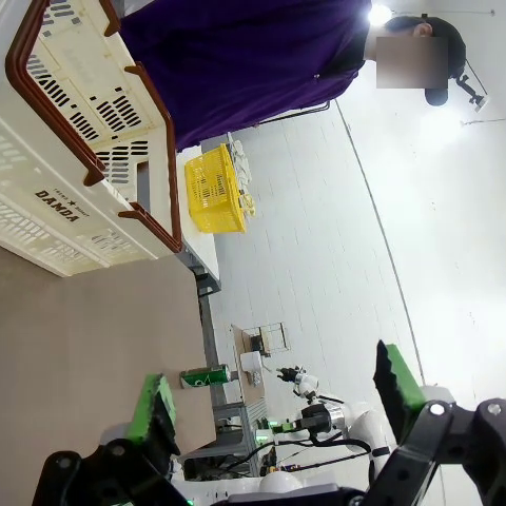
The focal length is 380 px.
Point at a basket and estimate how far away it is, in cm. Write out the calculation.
Pixel: (215, 210)
Edges: (206, 153), (220, 232)
Apparent span = √((220 − 206)² + (232 − 153)²) = 80 px
Actual span ≈ 34.5 cm
Depth = focal length × actual span ÷ apparent span = 380 × 34.5 ÷ 80 = 163.9 cm
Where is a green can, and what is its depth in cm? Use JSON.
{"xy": [203, 376], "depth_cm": 102.9}
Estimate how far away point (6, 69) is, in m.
0.201
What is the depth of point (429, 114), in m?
4.423
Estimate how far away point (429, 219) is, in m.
4.116
